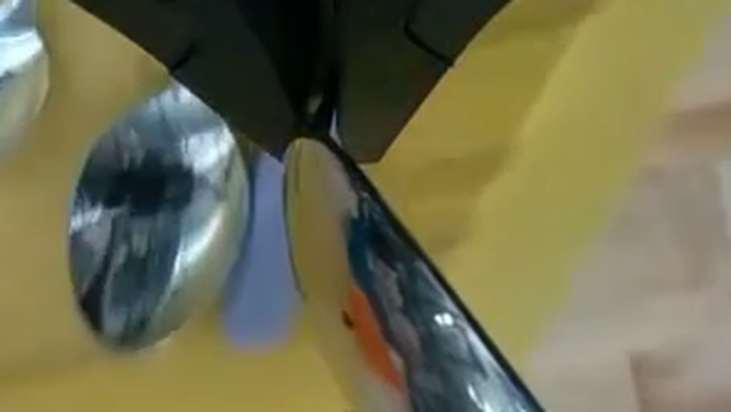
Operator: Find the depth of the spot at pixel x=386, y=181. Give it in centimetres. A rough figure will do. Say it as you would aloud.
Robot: Twenty centimetres
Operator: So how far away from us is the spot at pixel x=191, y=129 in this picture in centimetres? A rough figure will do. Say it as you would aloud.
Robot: Eighteen centimetres
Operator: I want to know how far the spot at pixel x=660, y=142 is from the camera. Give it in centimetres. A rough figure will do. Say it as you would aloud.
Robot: Twenty centimetres
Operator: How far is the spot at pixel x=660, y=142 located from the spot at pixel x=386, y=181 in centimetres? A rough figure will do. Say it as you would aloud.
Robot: Seven centimetres
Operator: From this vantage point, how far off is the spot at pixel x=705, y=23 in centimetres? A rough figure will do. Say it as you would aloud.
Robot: Twenty centimetres
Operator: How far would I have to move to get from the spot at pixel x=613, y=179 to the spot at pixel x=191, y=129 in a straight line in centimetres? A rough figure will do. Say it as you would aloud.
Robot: Ten centimetres
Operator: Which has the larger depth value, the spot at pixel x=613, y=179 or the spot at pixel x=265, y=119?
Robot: The spot at pixel x=613, y=179
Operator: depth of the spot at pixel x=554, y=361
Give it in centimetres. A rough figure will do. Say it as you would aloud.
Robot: Twenty centimetres
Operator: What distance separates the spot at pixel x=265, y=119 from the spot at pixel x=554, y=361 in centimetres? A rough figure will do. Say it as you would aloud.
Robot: Fourteen centimetres
